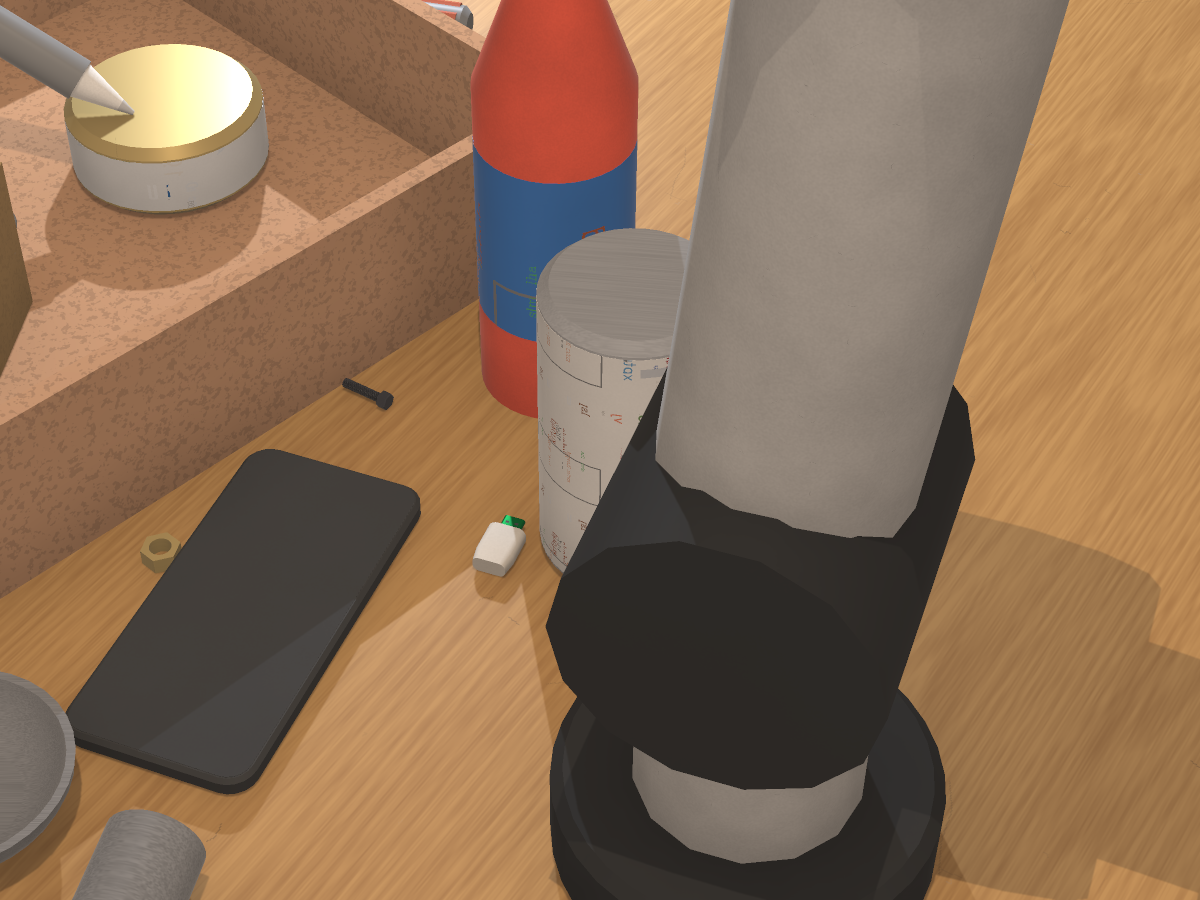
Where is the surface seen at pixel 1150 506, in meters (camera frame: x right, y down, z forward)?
(0.207, 0.021, 0.833)

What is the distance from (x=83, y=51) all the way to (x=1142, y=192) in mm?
490

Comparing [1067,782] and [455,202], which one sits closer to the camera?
[1067,782]

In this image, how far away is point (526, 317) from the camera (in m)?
0.83

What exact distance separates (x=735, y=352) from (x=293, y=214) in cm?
45.1

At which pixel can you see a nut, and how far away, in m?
(158, 546), 0.810 m

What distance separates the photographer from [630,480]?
59.9cm

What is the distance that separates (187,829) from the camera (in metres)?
0.69

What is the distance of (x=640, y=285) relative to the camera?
0.73 metres

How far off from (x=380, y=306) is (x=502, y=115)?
0.417 feet

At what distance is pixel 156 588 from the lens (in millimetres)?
788

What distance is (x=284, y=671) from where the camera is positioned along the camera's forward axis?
0.76 metres

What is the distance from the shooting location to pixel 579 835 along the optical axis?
68.1cm

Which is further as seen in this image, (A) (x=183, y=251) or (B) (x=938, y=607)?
(A) (x=183, y=251)

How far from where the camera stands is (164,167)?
3.045ft

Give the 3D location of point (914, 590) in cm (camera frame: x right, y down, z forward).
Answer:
(8.5, 3.8, 59.7)

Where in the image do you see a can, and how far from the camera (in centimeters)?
[170,130], 93.5 centimeters

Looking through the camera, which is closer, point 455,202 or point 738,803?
point 738,803

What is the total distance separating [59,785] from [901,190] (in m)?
0.36
